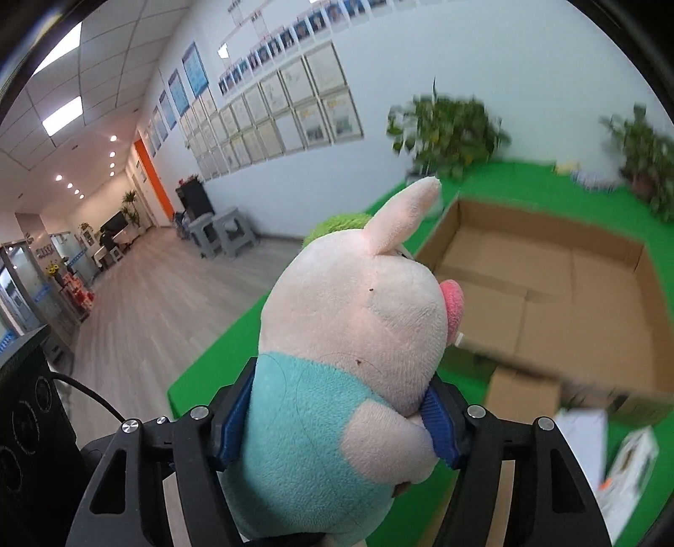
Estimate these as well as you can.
In this image, the depth of the point at (165, 279) is roughly 3.566 m.
The distance between the lens and the open brown cardboard box located at (548, 286) is 0.362 m.
From where the picture was taken, the point at (173, 246) is about 4.845 m away.
Of the pair the point at (545, 298) and the point at (193, 201), the one farther out is the point at (193, 201).
From the viewpoint, the point at (397, 210) is farther than the point at (192, 437) by approximately 0.037 m.
The point at (362, 382) has a depth from the camera of 0.083 m.
From the open brown cardboard box located at (548, 286) to the point at (192, 437) it is 0.541 m.
The point at (397, 210) and the point at (545, 298) are 0.434 m apart.
